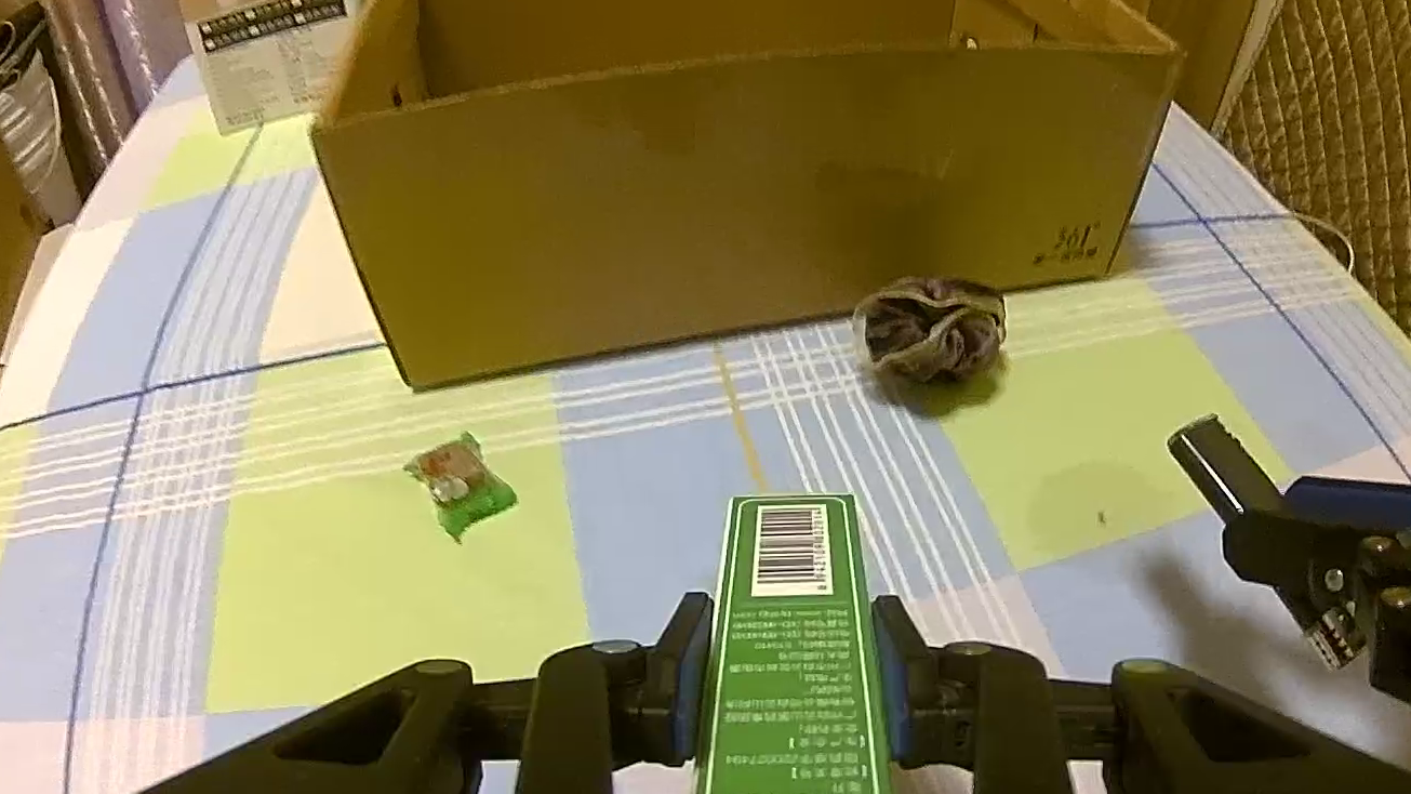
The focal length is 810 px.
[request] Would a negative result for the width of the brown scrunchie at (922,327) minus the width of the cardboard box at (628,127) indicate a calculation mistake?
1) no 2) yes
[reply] 1)
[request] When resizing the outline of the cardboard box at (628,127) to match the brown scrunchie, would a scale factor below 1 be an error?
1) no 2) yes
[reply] 1)
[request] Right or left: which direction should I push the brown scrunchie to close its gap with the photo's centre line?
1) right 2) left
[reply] 2)
